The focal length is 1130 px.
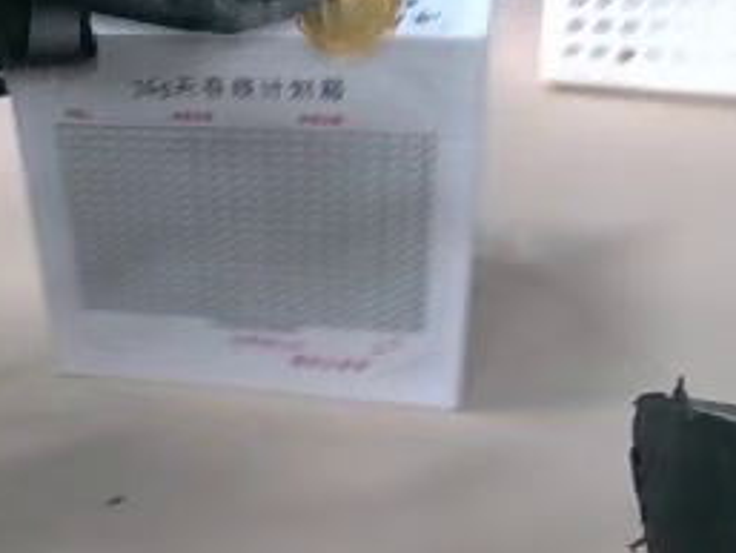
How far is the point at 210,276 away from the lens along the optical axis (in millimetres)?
417

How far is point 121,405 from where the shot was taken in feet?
1.430

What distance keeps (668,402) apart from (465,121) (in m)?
0.280

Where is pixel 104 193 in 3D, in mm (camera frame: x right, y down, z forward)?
(-97, -31, 414)

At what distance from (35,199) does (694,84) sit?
37.6 cm

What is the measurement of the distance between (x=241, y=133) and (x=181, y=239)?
0.158 feet

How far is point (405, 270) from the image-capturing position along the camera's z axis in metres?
0.401

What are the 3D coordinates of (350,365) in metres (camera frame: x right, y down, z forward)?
(-0.007, 0.033, 0.420)

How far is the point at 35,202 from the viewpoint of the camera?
16.63 inches

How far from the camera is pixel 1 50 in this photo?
0.327 meters

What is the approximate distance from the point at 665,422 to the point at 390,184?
29.1 cm

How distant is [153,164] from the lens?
0.404 m

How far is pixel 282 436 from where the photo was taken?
0.421 metres

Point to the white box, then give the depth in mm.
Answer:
[259,202], 402 mm

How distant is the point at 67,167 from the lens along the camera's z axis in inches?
16.26
